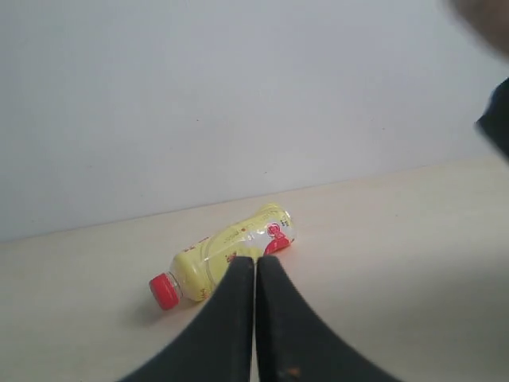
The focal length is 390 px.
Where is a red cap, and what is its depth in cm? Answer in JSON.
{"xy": [165, 294], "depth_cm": 43.1}
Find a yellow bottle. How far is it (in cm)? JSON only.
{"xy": [199, 268], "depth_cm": 44.1}
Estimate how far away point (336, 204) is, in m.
0.607
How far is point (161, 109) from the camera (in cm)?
65.2
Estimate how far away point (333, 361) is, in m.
0.066
